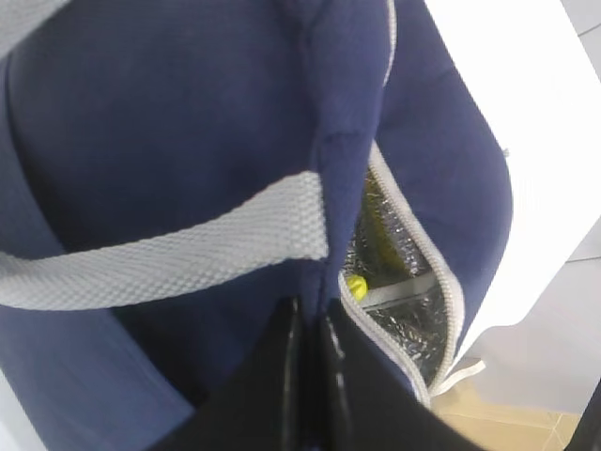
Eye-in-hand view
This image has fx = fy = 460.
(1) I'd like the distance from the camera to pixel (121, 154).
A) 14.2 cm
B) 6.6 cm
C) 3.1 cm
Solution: A
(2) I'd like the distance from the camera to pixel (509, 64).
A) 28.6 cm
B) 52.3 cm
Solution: B
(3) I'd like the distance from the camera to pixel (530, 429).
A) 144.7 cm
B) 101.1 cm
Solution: A
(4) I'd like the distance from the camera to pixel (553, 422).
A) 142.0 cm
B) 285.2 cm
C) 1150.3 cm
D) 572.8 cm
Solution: A
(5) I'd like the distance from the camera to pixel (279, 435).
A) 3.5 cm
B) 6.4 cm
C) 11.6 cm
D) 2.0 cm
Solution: B
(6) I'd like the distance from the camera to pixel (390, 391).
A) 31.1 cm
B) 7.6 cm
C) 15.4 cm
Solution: B
